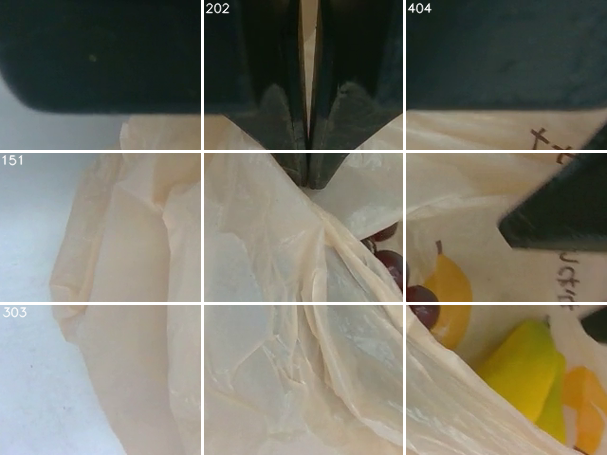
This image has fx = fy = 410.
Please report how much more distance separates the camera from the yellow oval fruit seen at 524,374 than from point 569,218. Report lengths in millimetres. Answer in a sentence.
The yellow oval fruit seen at 524,374 sits 67 mm further back.
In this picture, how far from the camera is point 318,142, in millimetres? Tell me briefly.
100 mm or so.
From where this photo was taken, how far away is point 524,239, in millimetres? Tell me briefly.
Approximately 135 mm.
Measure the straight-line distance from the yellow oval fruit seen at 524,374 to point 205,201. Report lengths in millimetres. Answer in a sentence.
That's roughly 167 mm.
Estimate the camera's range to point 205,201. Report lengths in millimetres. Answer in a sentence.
It's roughly 142 mm from the lens.
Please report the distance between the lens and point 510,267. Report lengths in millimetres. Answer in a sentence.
It's 221 mm away.
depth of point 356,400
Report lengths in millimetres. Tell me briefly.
Roughly 139 mm.
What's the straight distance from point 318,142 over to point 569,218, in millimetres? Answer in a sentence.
I get 84 mm.
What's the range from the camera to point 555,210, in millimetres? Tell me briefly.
Roughly 130 mm.
